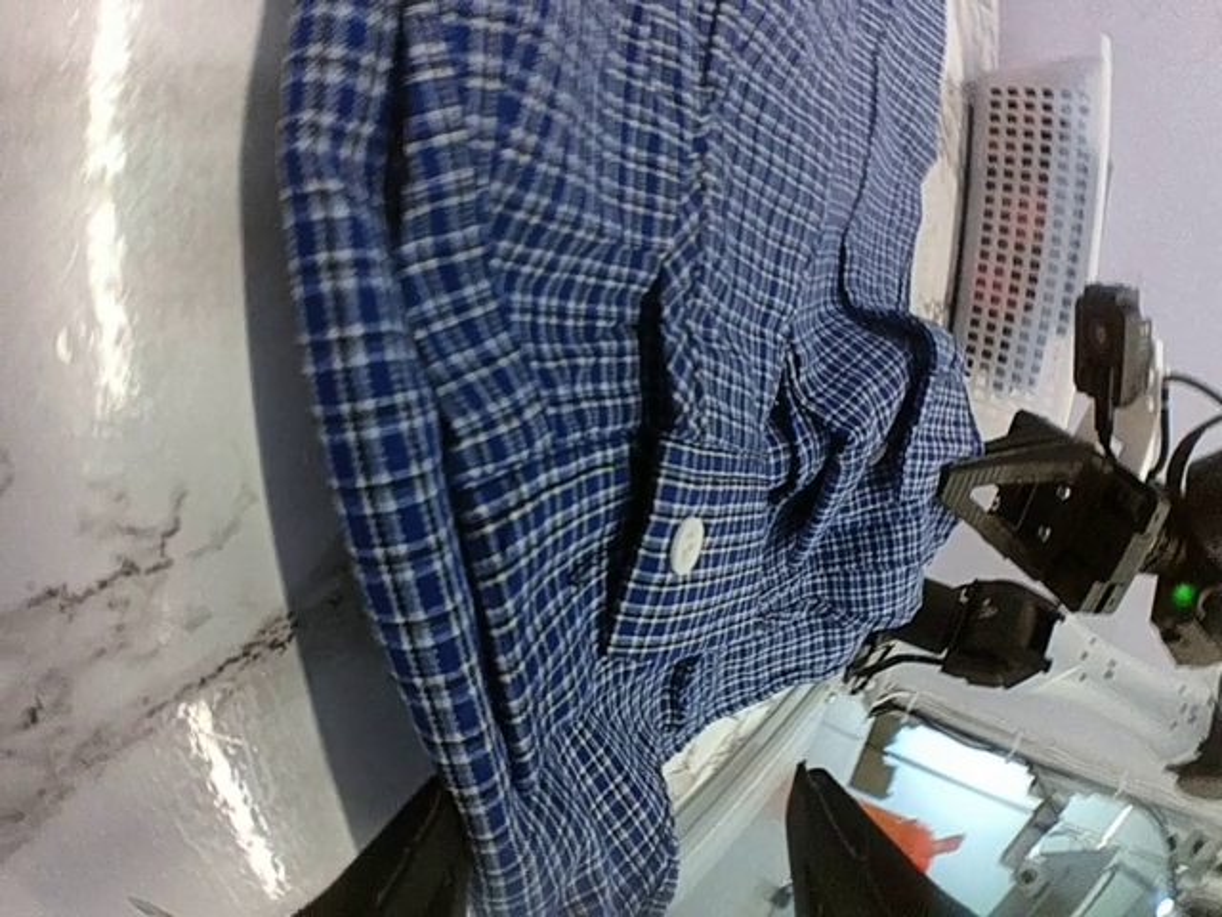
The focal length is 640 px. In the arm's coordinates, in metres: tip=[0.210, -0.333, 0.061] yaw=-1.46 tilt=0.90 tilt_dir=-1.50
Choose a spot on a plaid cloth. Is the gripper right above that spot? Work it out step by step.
Plaid cloth: at (600, 234)
Where the gripper would land: (521, 736)
Gap right in the image ~ 0.044 m
Gap up in the image ~ 0.078 m
Image right, in the arm's axes = (cos(yaw), sin(yaw)) = (cos(-1.46), sin(-1.46)) = (0.111, -0.994)
Image up, in the arm's axes = (-sin(yaw), cos(yaw)) = (0.994, 0.111)
Move = gap right * image right + gap up * image up = 0.044 * (0.111, -0.994) + 0.078 * (0.994, 0.111) = (0.082, -0.035) m
New position = tip + move = (0.210, -0.333) + (0.082, -0.035) = (0.292, -0.368) m
Length of the move = sqrt(0.082**2 + (-0.035)**2) = 0.089 m
Lined up (within 0.02 m)? 0.089 >= 0.02, so no
